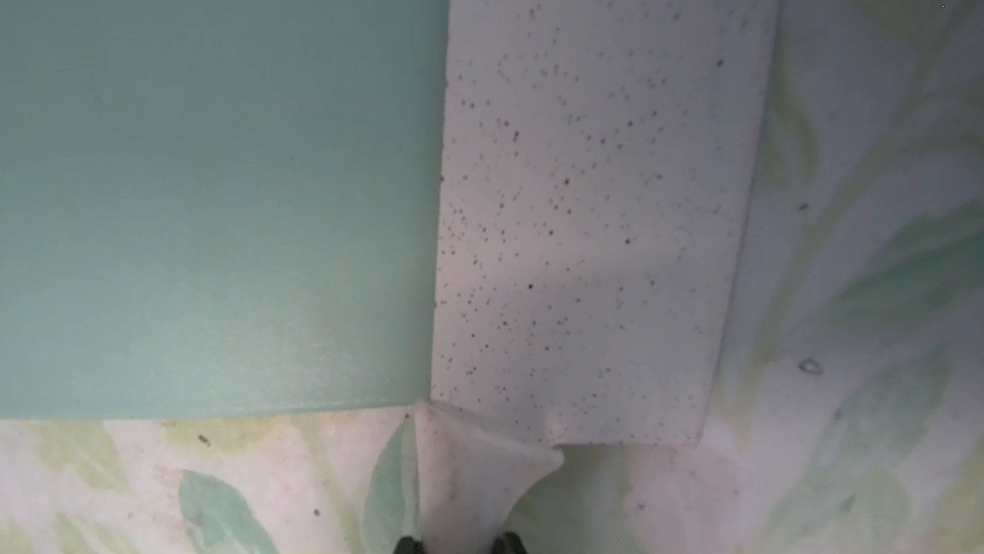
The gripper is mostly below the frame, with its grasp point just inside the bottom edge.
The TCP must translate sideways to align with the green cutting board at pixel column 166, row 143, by 6.2 cm left.
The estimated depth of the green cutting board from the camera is 8.6 cm.
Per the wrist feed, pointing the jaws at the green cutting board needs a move up.
